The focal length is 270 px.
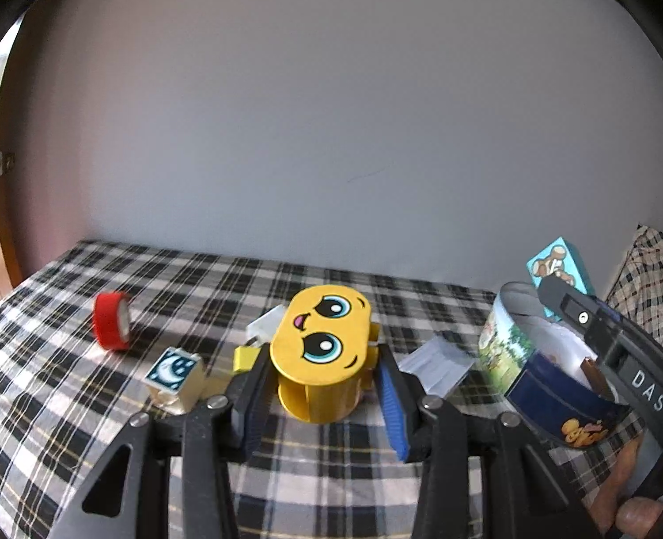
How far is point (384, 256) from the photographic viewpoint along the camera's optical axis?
1.380 feet

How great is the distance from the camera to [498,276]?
0.44 meters

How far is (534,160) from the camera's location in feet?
1.13

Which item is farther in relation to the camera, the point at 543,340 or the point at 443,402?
the point at 543,340

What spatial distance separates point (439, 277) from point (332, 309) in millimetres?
369

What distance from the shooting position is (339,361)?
94 millimetres

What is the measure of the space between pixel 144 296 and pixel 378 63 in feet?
1.43

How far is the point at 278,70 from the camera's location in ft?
0.98

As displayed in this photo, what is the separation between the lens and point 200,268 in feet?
1.17

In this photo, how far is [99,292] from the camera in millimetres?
255

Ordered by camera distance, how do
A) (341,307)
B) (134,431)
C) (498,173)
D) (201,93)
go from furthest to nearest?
1. (498,173)
2. (201,93)
3. (341,307)
4. (134,431)

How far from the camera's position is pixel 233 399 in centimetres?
7.4

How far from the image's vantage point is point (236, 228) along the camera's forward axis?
393 millimetres

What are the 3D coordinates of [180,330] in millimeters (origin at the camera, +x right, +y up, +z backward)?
(-152, -60, -238)

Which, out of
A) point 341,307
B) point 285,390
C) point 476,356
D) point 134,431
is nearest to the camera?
point 134,431

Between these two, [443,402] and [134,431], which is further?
[443,402]

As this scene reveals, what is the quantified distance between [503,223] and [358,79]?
1.079 feet

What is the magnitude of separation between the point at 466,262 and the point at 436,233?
0.08m

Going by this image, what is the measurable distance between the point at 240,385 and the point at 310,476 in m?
0.11

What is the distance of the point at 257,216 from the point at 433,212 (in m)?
0.27

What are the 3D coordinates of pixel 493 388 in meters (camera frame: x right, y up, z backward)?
(0.173, -0.122, -0.228)

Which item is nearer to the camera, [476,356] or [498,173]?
[476,356]

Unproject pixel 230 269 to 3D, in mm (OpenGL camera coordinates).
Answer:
(-144, 1, -368)
